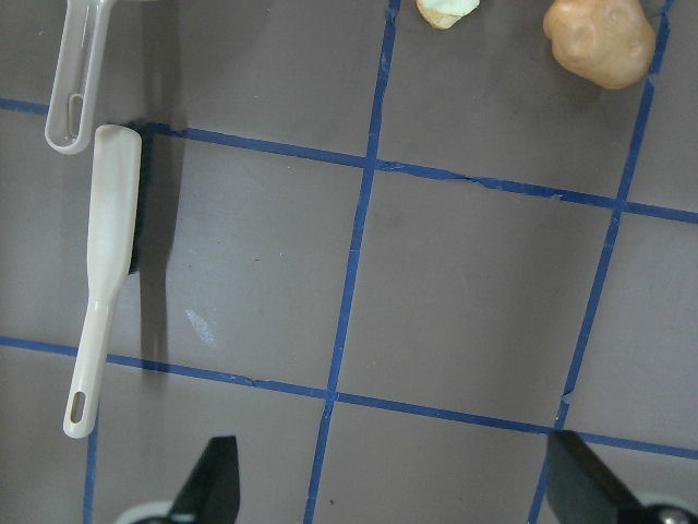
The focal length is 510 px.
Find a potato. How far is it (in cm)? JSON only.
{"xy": [600, 37], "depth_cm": 40.1}
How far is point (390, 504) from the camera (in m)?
0.548
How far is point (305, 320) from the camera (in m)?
0.509
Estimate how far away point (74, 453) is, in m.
0.552
